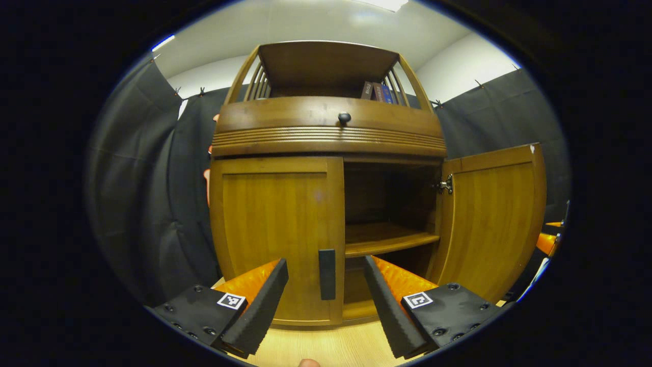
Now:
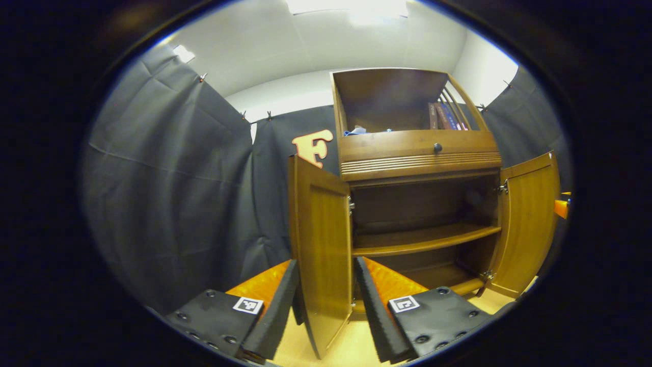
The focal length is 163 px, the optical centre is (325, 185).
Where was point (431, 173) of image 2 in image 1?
[331, 151]
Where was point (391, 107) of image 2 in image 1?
[324, 86]
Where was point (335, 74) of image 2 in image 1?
[262, 46]
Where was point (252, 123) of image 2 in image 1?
[184, 100]
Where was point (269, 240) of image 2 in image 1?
[182, 226]
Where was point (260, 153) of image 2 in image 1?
[182, 130]
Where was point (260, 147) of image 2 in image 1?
[183, 124]
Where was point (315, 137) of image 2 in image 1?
hidden
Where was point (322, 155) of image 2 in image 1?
hidden
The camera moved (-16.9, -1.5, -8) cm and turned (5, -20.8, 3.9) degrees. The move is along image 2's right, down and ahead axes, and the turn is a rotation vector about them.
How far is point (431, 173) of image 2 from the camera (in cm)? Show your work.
In image 1: (331, 151)
Lens distortion: too large to triangulate
Depth by eye ≈ 36.1 cm
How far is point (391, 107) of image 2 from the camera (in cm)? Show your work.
In image 1: (324, 86)
Lens distortion: too large to triangulate
Depth by eye ≈ 79.9 cm
